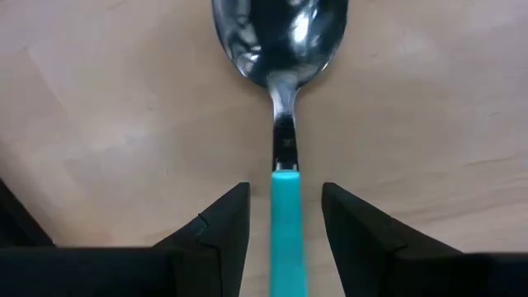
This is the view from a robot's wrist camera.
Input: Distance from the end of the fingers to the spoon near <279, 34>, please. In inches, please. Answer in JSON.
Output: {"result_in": 2.5}
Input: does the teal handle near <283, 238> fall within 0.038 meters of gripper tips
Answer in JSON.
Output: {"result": true}
